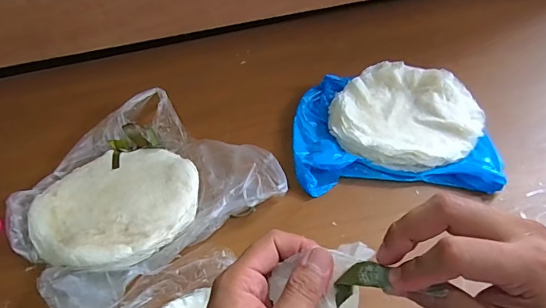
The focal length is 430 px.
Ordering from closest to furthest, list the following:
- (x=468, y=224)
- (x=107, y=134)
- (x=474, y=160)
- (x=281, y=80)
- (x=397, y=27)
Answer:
(x=468, y=224)
(x=474, y=160)
(x=107, y=134)
(x=281, y=80)
(x=397, y=27)

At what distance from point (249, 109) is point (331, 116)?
14.4cm

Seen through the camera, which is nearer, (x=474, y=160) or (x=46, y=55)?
(x=474, y=160)

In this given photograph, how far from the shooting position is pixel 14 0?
29.42 inches

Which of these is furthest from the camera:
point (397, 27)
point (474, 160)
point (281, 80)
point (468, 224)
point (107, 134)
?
point (397, 27)

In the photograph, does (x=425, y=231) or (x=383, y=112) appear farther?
(x=383, y=112)

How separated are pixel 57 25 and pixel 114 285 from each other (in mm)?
557

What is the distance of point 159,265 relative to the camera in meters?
0.501

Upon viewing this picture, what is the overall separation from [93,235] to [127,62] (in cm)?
45.3

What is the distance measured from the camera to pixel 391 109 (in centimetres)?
66.9

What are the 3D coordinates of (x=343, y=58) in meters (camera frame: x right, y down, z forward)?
(0.140, -0.189, 0.845)

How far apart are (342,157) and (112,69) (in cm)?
51.8

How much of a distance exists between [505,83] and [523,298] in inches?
22.70

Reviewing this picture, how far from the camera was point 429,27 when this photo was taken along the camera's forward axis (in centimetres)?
88.4

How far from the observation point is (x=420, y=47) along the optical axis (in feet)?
2.782

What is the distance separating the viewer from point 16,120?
0.734 m

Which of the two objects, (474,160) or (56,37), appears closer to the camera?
(474,160)

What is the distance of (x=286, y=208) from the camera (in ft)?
1.850

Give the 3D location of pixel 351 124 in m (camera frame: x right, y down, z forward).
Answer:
(0.118, -0.045, 0.640)

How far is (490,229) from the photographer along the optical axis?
239 mm

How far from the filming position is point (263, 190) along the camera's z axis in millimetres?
542

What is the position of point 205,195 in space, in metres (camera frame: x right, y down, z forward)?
(-0.091, 0.056, 0.576)

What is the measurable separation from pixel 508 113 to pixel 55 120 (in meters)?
0.733
